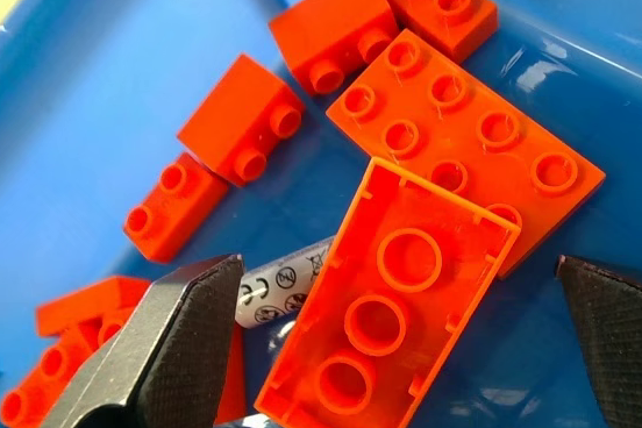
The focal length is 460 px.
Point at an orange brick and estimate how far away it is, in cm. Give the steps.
Location: (414, 111)
Opposite edges: (373, 62), (556, 226)
Apparent size = sqrt((556 - 373)**2 + (226 - 62)**2) = 246 px
Real size ~ 6.1 cm
Depth = focal length * real size / apparent size = 460 * 6.1 / 246 = 11.4 cm
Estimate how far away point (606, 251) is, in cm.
10.1
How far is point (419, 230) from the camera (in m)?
0.09
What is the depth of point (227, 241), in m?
0.14
